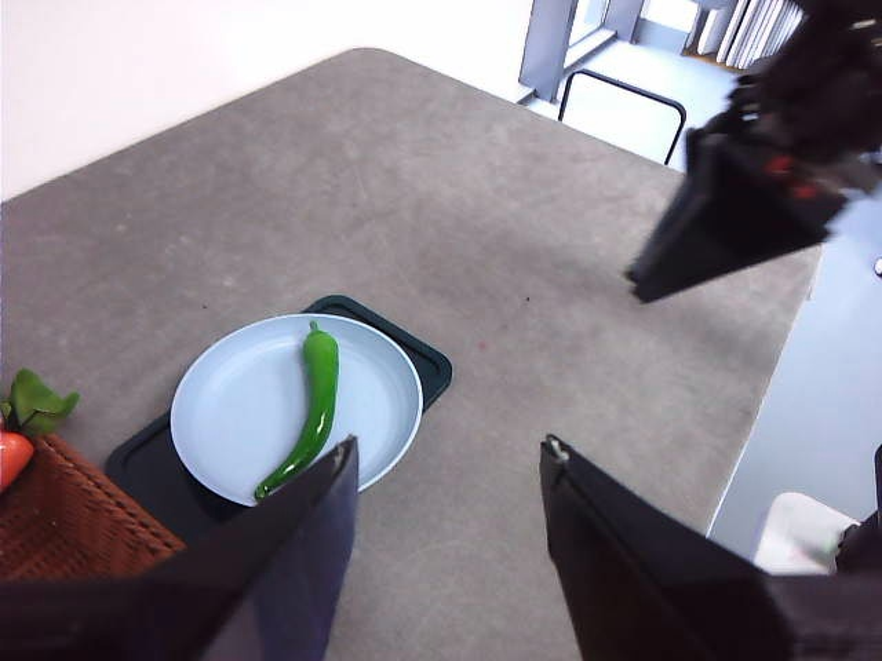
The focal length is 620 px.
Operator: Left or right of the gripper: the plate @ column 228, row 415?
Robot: In this image, the plate @ column 228, row 415 sits on the gripper's left.
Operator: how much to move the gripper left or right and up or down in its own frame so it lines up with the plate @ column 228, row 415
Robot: The alignment correction needed for the plate @ column 228, row 415 in the gripper frame is 0.188m left and 0.180m down.
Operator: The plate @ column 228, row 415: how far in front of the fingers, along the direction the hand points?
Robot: The along-axis distance from the fingertips to the plate @ column 228, row 415 works out to 0.356m.
